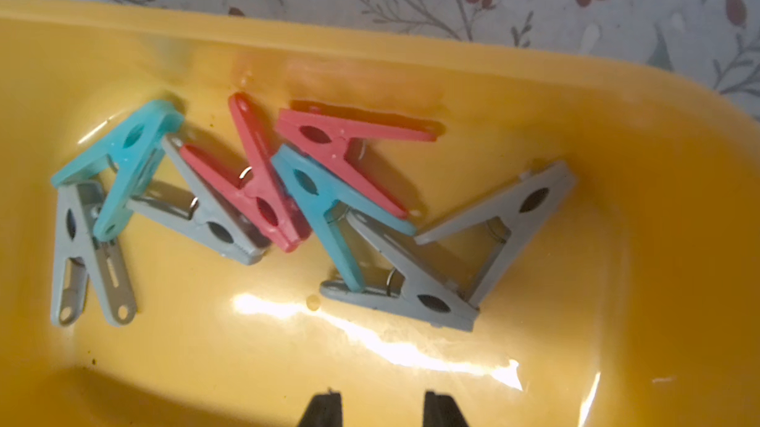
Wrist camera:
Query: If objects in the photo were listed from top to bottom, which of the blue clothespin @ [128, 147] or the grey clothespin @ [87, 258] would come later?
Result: the grey clothespin
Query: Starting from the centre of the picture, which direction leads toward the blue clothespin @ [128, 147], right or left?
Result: left
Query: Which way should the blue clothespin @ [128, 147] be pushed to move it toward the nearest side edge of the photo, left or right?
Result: left
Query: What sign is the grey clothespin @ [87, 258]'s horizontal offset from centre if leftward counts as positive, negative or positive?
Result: positive
